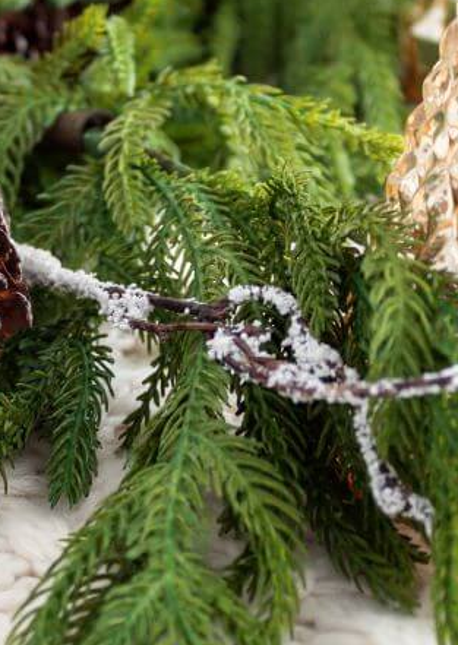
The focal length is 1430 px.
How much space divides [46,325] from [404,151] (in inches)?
4.6

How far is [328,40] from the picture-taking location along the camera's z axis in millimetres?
638

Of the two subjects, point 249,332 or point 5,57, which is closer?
point 249,332

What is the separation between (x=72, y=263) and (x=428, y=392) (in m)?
0.16

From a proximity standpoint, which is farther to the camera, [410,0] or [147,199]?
[410,0]

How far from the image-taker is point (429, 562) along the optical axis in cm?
36

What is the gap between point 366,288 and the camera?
14.0 inches

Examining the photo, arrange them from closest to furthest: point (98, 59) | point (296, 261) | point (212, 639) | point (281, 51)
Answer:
point (212, 639)
point (296, 261)
point (98, 59)
point (281, 51)

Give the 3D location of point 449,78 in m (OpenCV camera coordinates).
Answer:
(0.06, -0.06, 0.37)

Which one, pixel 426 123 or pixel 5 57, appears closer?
pixel 426 123

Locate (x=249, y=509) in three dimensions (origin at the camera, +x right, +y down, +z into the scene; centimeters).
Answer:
(0, 4, 34)

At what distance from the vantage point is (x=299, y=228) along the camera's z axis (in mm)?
380

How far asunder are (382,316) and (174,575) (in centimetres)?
8

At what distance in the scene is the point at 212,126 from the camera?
52cm

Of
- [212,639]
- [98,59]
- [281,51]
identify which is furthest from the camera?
[281,51]

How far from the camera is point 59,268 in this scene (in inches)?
15.9

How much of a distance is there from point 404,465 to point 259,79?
0.34 meters

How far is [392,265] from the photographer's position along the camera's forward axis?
34 cm

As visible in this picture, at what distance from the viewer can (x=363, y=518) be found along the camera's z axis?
1.18 feet

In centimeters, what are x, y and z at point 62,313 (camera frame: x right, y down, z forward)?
(-5, 0, 42)

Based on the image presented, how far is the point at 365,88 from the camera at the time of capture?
59 centimetres

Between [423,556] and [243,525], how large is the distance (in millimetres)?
46
